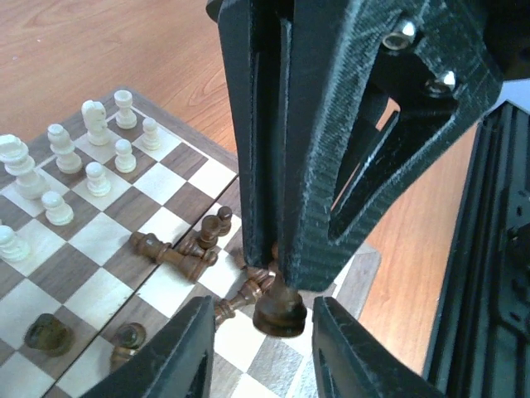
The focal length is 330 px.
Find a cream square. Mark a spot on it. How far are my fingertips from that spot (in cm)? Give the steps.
Where the fingertips would meet: pixel (264, 317), depth ≈ 9.5 cm
Cream square: pixel (103, 293), depth ≈ 20.7 cm
Forward = object depth − fingertip depth = 20.7 − 9.5 = 11.2 cm
Right of the fingertips ≈ -10.2 cm
Down from the fingertips ≈ 2.6 cm
Straight-line distance = √(forward² + right² + down²) = √(11.2² + (-10.2)² + 2.6²) = 15.4 cm
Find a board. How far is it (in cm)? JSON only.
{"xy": [84, 275], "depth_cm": 20.9}
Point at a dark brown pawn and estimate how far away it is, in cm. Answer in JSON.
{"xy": [48, 335], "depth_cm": 16.1}
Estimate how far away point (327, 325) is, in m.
0.078
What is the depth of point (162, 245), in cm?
22.0
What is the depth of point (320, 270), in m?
0.085
